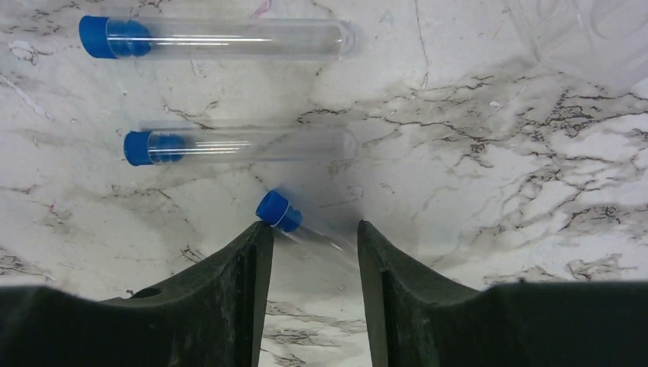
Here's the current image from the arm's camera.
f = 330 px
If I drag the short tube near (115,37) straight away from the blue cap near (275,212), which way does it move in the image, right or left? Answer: left
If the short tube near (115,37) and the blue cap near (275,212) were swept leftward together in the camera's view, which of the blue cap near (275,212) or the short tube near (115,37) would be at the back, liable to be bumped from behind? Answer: the blue cap
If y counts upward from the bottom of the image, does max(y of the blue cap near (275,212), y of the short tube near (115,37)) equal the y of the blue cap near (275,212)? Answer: no
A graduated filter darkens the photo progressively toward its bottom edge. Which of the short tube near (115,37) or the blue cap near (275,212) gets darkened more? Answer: the blue cap
